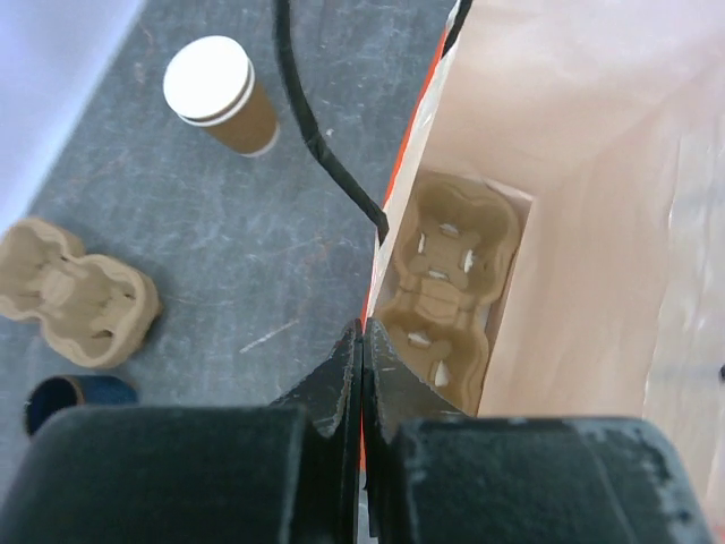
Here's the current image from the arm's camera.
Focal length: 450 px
### Along the viewing direction, how far away is the spot at pixel x=171, y=305 in centimeters? Return JSON.
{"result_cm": 49}

### From this vantage point, how far off is the spot at pixel x=347, y=300 in centimeters? Return JSON.
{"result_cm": 44}

### Which is at a greater distance from the camera, the spot at pixel x=145, y=166 or the spot at pixel x=143, y=299? Return JSON.
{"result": "spot at pixel x=145, y=166"}

### Given the spot at pixel x=155, y=196 and the spot at pixel x=357, y=365, return the one closer to the camera. Return JSON.
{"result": "spot at pixel x=357, y=365"}

### What's the distance from my viewpoint to the spot at pixel x=297, y=248 in centimeters? Return JSON.
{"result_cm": 47}

### Estimate how far the spot at pixel x=171, y=305 lies from the spot at pixel x=143, y=299 in the physical scene. Use centimeters. Return JSON.
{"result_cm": 6}

